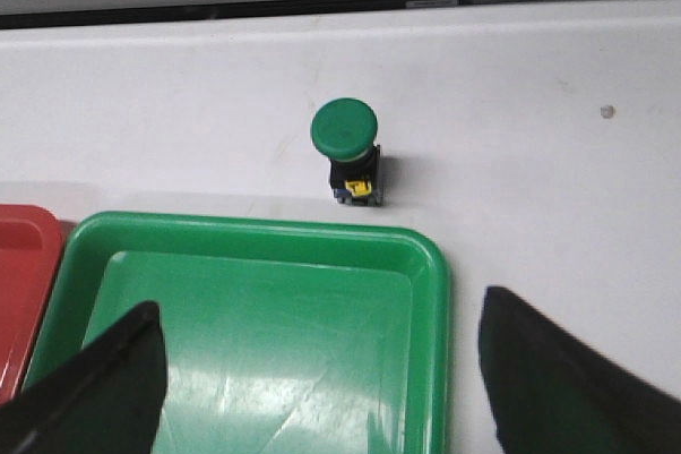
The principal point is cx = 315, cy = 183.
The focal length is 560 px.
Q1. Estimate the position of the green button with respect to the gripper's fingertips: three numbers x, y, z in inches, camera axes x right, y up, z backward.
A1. 0.5, 2.6, -7.6

